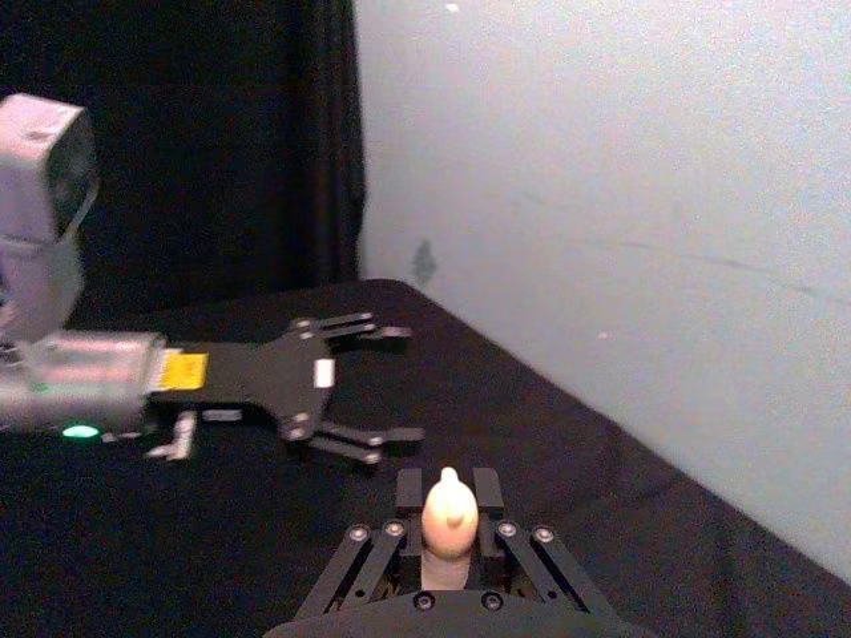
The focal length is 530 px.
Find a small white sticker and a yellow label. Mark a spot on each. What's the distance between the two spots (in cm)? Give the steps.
Small white sticker: at (323, 366), depth ≈ 30.5 cm
Yellow label: at (184, 371), depth ≈ 29.1 cm
Gap in the image plane ≈ 7.5 cm
Depth gap = 30.5 - 29.1 = 1.4 cm
Straight-line distance = √(gap in the image plane² + depth gap²) = √(7.5² + 1.4²) = 7.6 cm
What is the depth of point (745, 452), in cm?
39.1
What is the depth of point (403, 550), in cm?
13.0
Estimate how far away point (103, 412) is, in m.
0.27
